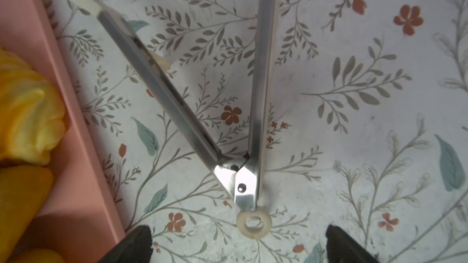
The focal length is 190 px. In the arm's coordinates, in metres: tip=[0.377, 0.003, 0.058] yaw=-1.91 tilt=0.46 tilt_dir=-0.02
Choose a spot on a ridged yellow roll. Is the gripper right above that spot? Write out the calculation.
Ridged yellow roll: pixel (14, 104)
Going straight down, the gripper lands at: (245, 206)
Offset right in the image ≈ -0.145 m
Offset up in the image ≈ 0.063 m
Image right, in the arm's axes = (cos(yaw), sin(yaw)) = (cos(-1.91), sin(-1.91)) = (-0.333, -0.943)
Image up, in the arm's axes = (-sin(yaw), cos(yaw)) = (0.943, -0.333)
Move = offset right × image right + offset up × image up = -0.145 × (-0.333, -0.943) + 0.063 × (0.943, -0.333) = (0.108, 0.116) m
Goal = tip + move = (0.377, 0.003) + (0.108, 0.116) = (0.485, 0.119) m
Distance to move = √(0.108² + 0.116²) = 0.158 m
Lined up (within 0.02 m)? 0.158 ≥ 0.02, so no
